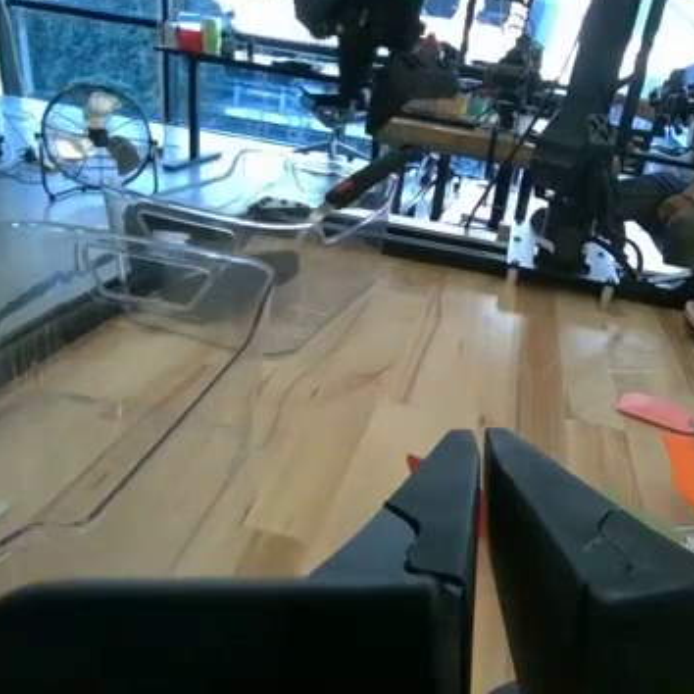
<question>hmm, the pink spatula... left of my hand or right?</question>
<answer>Hmm, right.</answer>
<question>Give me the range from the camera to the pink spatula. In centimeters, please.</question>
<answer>Maybe 49 centimeters.</answer>
